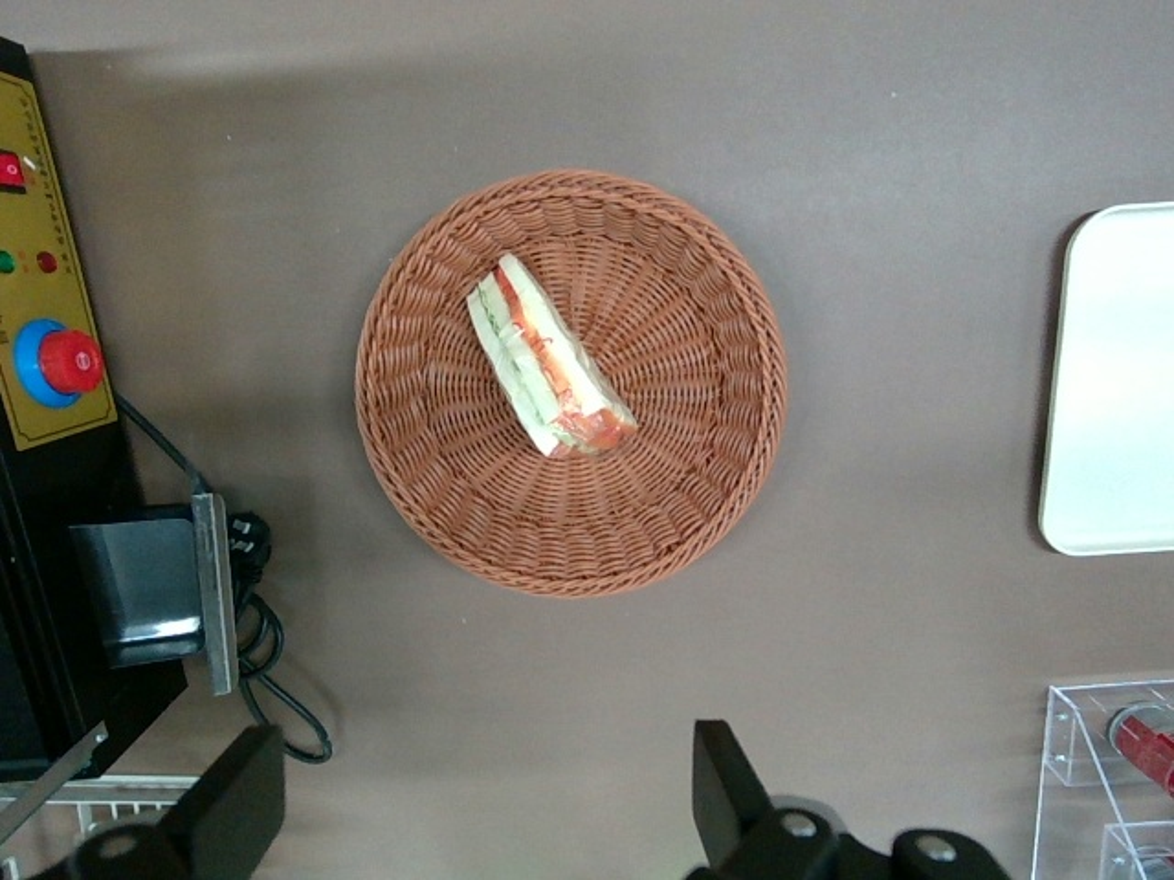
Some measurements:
[request] With the photo rotated by two full turns, is the sandwich to the right or left of the red button at (46, 360)?
[reply] right
[request] If the sandwich were pushed toward the right edge of the photo, would it get horizontally farther from the red button at (46, 360)?
[reply] yes
[request] Compared with the sandwich, is the round reddish-brown basket at (679, 422) the object that calls for a wider grip from the robot hand?
[reply] yes
